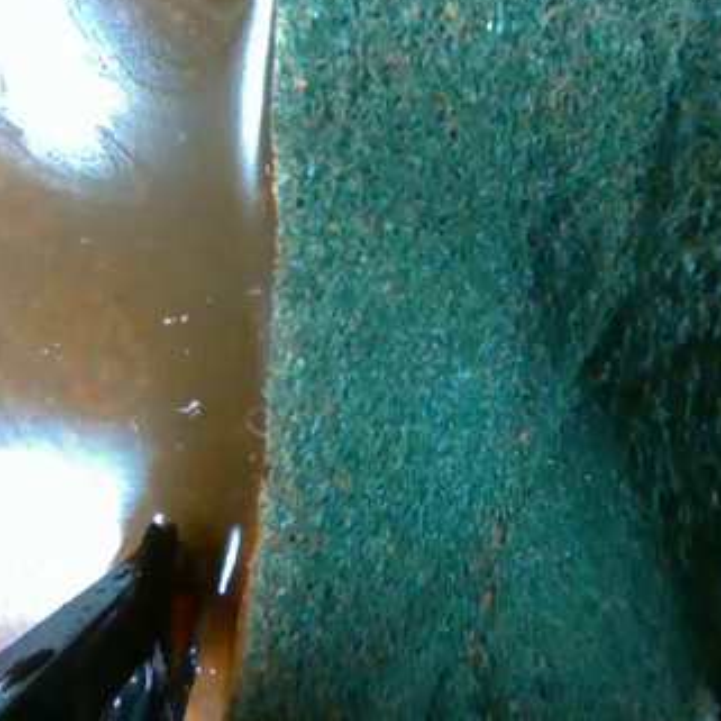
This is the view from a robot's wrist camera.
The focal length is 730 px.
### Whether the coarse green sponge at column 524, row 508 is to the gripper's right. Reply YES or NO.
YES

